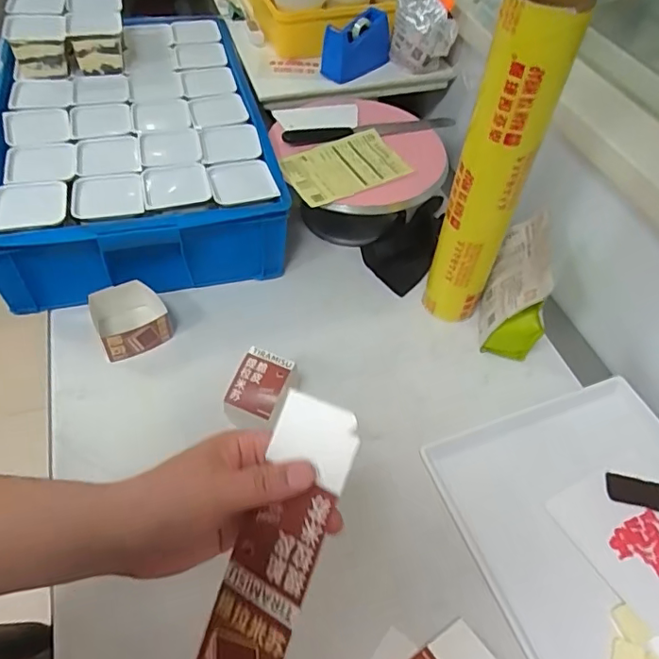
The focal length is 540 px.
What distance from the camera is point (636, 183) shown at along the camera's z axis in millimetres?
721

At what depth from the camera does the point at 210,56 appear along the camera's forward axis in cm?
95.9

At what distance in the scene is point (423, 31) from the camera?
92.9cm

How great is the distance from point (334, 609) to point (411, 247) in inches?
21.27

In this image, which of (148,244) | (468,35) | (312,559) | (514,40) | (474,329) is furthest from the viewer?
(468,35)

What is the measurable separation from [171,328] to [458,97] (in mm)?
709

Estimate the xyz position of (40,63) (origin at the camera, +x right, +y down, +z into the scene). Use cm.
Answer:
(-48.0, -44.1, 86.6)

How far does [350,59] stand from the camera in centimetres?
94.8

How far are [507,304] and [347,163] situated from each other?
0.32m

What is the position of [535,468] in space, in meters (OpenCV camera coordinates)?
(0.259, 0.174, 0.683)

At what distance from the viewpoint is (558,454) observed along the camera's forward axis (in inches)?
27.54

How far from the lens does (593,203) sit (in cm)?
77.7

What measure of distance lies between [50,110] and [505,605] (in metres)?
0.94

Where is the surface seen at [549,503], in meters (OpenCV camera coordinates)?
(0.266, 0.209, 0.657)

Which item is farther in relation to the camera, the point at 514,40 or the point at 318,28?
the point at 318,28

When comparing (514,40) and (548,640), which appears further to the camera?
(548,640)

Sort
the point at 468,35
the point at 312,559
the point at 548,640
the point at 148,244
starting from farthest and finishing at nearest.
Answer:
the point at 468,35, the point at 148,244, the point at 548,640, the point at 312,559

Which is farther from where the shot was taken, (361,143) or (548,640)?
(361,143)

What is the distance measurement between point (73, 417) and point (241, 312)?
270 millimetres

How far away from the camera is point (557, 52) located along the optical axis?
0.50 metres

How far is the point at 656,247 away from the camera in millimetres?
732

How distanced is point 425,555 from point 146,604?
30.2 cm

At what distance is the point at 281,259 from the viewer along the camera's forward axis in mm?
838
